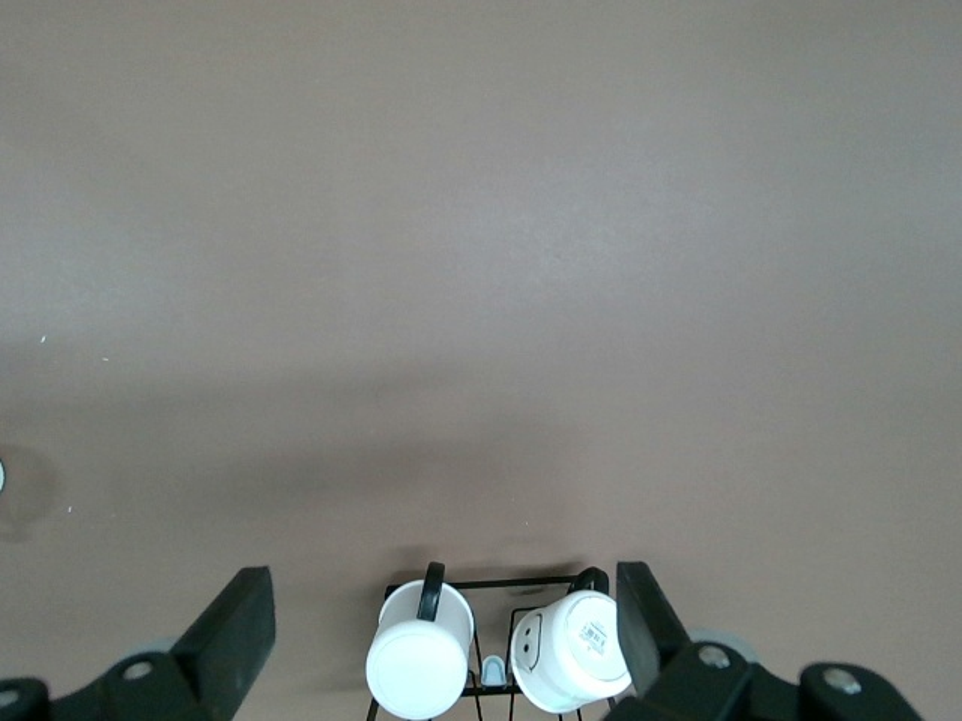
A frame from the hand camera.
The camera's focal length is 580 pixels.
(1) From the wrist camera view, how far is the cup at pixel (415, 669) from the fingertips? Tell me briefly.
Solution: Looks like 371 mm.
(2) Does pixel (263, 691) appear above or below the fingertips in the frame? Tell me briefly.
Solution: Pixel (263, 691) appears below the fingertips in the frame.
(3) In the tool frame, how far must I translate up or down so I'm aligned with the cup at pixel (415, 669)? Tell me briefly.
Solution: Shift 228 mm down.
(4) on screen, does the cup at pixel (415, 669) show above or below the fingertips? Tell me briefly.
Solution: In the photo, the cup at pixel (415, 669) is below the fingertips.
